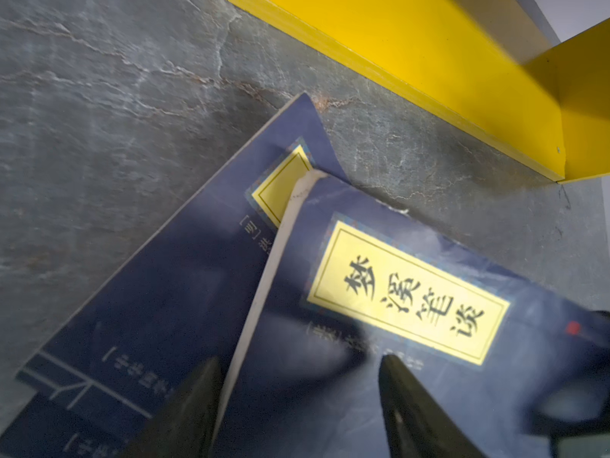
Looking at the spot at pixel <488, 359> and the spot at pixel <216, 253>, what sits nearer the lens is the spot at pixel <216, 253>.
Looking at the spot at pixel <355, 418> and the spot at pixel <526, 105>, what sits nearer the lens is the spot at pixel <355, 418>.
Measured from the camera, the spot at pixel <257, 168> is 10.3cm away.
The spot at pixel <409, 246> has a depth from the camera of 10.7cm.
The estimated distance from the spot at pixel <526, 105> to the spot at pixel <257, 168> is 38.2cm.
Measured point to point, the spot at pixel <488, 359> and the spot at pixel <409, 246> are 6.7cm apart.
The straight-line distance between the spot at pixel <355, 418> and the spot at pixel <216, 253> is 8.4cm.
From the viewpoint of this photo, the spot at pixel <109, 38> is 10.6cm away.
